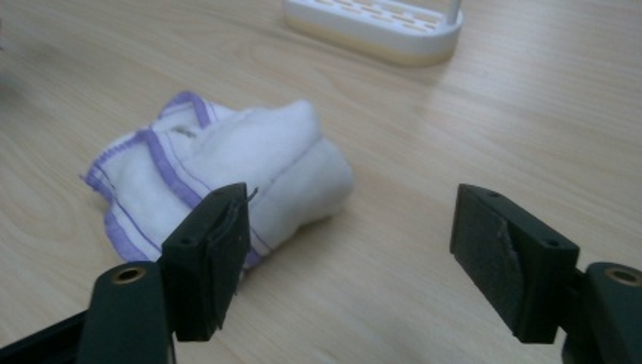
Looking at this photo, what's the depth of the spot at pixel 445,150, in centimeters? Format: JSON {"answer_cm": 19.7}
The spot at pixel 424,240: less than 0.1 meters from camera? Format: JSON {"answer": false}
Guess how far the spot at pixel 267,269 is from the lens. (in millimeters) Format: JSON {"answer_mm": 157}
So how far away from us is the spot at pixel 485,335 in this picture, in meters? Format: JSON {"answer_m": 0.132}
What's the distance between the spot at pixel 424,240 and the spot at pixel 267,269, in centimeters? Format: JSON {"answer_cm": 7.8}
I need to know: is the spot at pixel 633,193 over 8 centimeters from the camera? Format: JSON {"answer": true}
